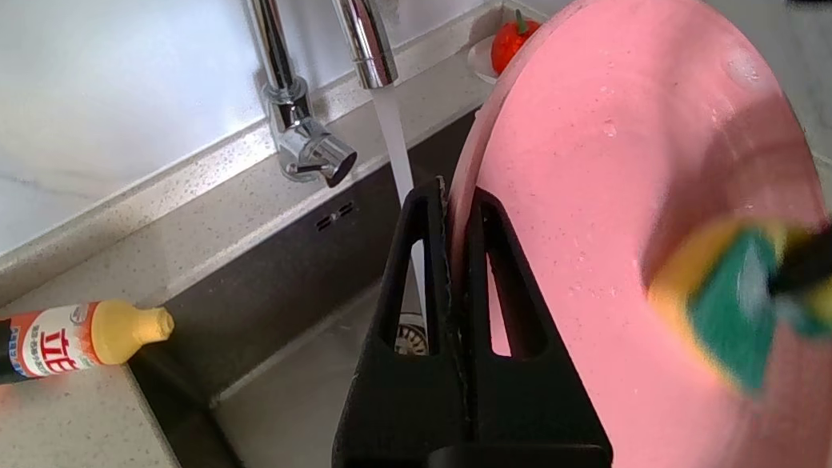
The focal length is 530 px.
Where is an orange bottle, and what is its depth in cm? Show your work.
Location: (58, 340)
Opposite edges: (20, 314), (30, 377)
Apparent size = sqrt((30 - 20)^2 + (377 - 314)^2) = 64 px
Actual size ≈ 4.9 cm
Depth = focal length * actual size / apparent size = 530 * 4.9 / 64 = 40.6 cm
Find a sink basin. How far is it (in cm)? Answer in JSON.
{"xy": [246, 378], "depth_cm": 61.7}
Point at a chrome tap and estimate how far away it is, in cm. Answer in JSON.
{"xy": [296, 124], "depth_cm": 47.5}
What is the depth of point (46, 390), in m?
0.410
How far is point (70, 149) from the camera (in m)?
0.423
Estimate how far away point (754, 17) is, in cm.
43.0
